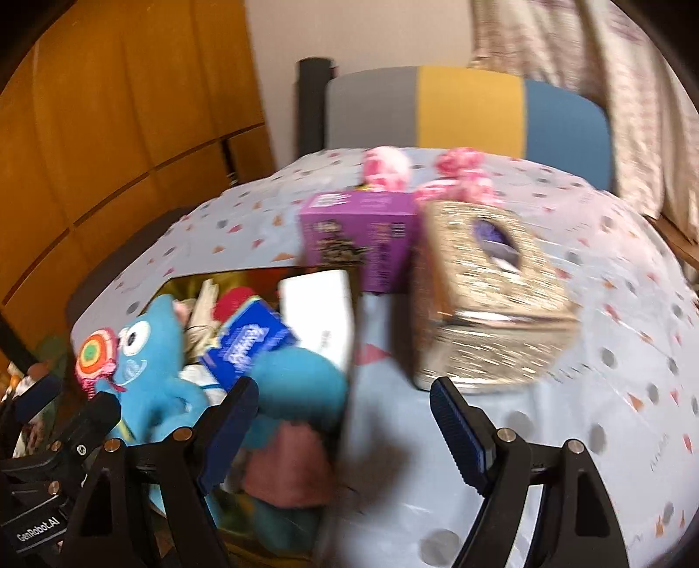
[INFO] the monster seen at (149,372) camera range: 16.8 cm.
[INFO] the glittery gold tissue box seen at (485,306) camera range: 14.8 cm.
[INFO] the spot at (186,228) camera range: 57.5 cm.
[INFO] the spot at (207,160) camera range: 97.0 cm.
